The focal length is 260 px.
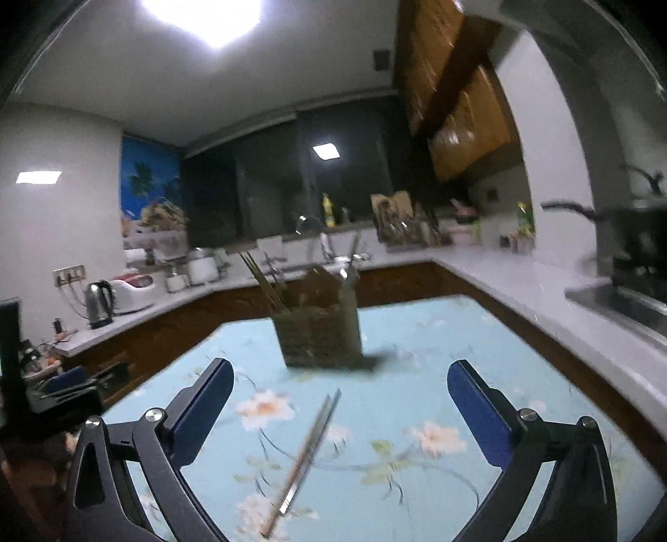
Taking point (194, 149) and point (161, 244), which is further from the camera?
point (194, 149)

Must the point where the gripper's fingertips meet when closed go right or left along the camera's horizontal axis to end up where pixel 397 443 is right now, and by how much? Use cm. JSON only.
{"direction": "right", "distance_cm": 6.4}

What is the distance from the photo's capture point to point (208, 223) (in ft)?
7.58

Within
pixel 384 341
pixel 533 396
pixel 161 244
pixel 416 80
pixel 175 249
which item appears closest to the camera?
pixel 533 396

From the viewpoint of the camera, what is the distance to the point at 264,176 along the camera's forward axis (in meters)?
2.17

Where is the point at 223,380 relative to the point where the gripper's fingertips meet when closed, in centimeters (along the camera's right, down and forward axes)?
(-4.9, 0.3, -3.5)

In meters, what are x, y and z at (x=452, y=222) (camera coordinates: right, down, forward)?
(0.861, -0.487, 1.779)

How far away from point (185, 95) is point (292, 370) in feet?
7.10

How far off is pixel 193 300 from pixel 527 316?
5.393 ft

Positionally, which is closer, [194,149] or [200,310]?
[200,310]

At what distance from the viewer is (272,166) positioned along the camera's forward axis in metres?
2.14

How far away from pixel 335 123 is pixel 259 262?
1.42m

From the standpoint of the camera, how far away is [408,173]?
194.1cm

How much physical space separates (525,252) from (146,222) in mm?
2641

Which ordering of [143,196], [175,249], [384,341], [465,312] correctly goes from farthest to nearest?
[175,249], [143,196], [465,312], [384,341]

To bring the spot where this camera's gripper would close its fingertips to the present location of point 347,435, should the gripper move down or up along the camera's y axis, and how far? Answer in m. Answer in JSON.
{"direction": "down", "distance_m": 0.144}

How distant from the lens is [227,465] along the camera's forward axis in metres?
0.23

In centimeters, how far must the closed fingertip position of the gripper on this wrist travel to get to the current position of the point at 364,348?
39.5

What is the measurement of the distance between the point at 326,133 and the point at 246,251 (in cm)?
126.1

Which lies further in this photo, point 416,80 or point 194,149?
point 194,149

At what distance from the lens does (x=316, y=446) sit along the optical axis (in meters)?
0.26

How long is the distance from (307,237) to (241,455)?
1.89 meters

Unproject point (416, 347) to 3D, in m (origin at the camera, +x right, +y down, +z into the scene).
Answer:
(0.148, 0.119, 0.468)

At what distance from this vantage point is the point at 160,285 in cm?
170.8

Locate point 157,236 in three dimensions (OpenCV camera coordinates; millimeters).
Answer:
(-1635, -450, 1862)

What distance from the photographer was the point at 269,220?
2216mm

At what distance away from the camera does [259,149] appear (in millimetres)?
2123
